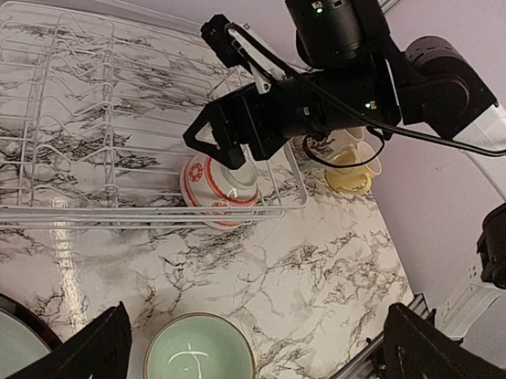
Input: If the image gets a direction arrow showing which way the smooth pale green cup must move to reach the gripper, does it point left or right?
Output: right
Input: Should an alarm that triggers when the smooth pale green cup is left of the gripper in the camera view stay silent?
Output: no
